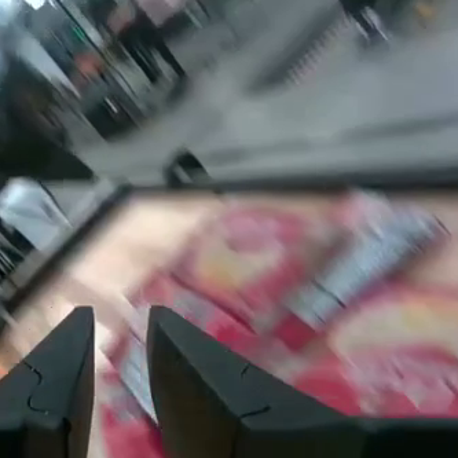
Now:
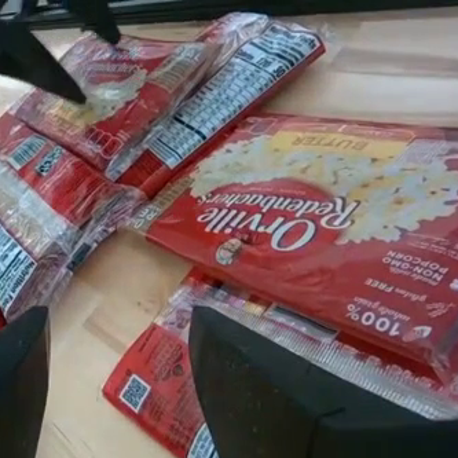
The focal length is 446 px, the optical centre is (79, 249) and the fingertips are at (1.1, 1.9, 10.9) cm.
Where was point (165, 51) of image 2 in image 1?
[299, 229]
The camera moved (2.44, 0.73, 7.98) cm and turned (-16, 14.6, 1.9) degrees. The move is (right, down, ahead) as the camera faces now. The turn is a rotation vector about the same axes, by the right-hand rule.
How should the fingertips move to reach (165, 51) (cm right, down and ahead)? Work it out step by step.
Match in image 1: (299, 229)
Lens distortion: small
Corrected for the turn = (299, 229) rotated by (16, -14.6, -1.9) degrees = (175, 101)
Parallax in y = 101 - 51 = 50 px
Pixels from centre = 101 - 249 = -148 px
Depth = (focal length * move down - pixels from centre * move ahead) / parallax = (446 * 0.73 - (-148) * 7.98) / 50 = (325.58 - (-1181.04)) / 50 = 1506.62 / 50 = 30.1 cm
Right of the camera = (x - centre x) * depth / focal length = (165 - 79) * 30.1 / 446 = 5.8 cm
Down from the camera = (y - centre y) * depth / focal length = (51 - 249) * 30.1 / 446 = -13.4 cm
Offset = (right, down, depth) - fingertips = (5.8, -13.4, 30.1) - (1.1, 1.9, 10.9) = (4.7, -15.3, 19.2) cm
Between the fingers? no
